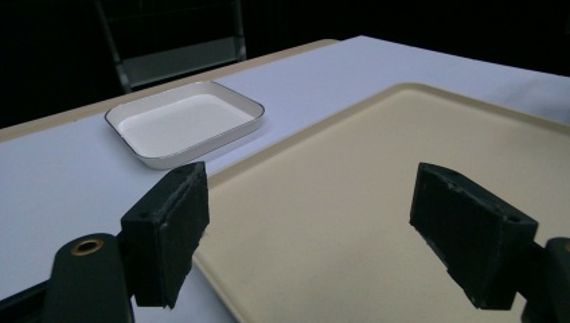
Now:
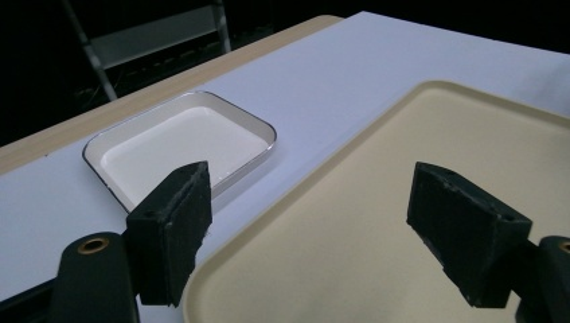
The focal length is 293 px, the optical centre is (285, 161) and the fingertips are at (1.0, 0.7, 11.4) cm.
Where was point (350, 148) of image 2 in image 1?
[325, 124]
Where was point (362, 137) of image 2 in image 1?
[337, 117]
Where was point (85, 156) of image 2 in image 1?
[106, 118]
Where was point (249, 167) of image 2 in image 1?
[236, 132]
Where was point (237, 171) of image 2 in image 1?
[224, 133]
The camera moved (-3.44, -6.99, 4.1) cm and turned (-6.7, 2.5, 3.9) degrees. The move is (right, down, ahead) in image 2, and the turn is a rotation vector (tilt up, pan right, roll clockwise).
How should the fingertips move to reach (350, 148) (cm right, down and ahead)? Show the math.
Same point in image 1: (325, 124)
Lens distortion: small
With the camera's turn undone = (325, 124) rotated by (6.7, -2.5, -3.9) degrees = (309, 87)
Shift in y = 87 - 148 = -61 px
Pixels from centre = 87 - 161 = -74 px
Depth = (focal length · move down - pixels from centre · move ahead) / shift = (293 · (-6.99) - (-74) · 4.1) / (-61) = (-2048.07 - (-303.4)) / (-61) = -1744.67 / (-61) = 28.6 cm
Right of the camera = (x - centre x) · depth / focal length = (350 - 285) · 28.6 / 293 = 6.3 cm
Down from the camera = (y - centre y) · depth / focal length = (148 - 161) · 28.6 / 293 = -1.3 cm
Offset = (right, down, depth) - fingertips = (6.3, -1.3, 28.6) - (1.0, 0.7, 11.4) = (5.3, -2.0, 17.2) cm
Is that point where the fingertips would close? no
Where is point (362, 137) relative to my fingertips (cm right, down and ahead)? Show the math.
Same point in image 1: (337, 117)
Lens distortion: small
With the camera's turn undone = (337, 117) rotated by (6.7, -2.5, -3.9) degrees = (321, 79)
Shift in y = 79 - 137 = -58 px
Pixels from centre = 79 - 161 = -82 px
Depth = (focal length · move down - pixels from centre · move ahead) / shift = (293 · (-6.99) - (-82) · 4.1) / (-58) = (-2048.07 - (-336.2)) / (-58) = -1711.87 / (-58) = 29.5 cm
Right of the camera = (x - centre x) · depth / focal length = (362 - 285) · 29.5 / 293 = 7.8 cm
Down from the camera = (y - centre y) · depth / focal length = (137 - 161) · 29.5 / 293 = -2.4 cm
Offset = (right, down, depth) - fingertips = (7.8, -2.4, 29.5) - (1.0, 0.7, 11.4) = (6.8, -3.1, 18.1) cm
Is that point where the fingertips would close? no
